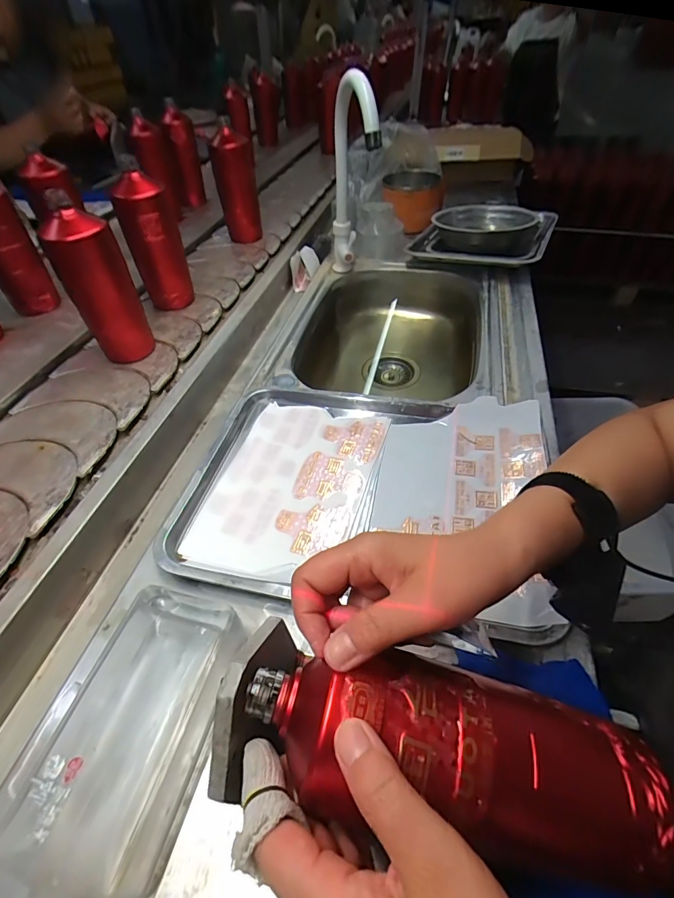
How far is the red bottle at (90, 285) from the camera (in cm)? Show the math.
Endpoints: (61, 209), (137, 361)
Actual span ≈ 23.4 cm
Span in pixels = √((137 - 61)² + (361 - 209)²) = 170 px
Focal length ≈ 410 px
Distance from the camera = focal length × actual span / span in pixels = 410 × 23.4 / 170 = 56.4 cm
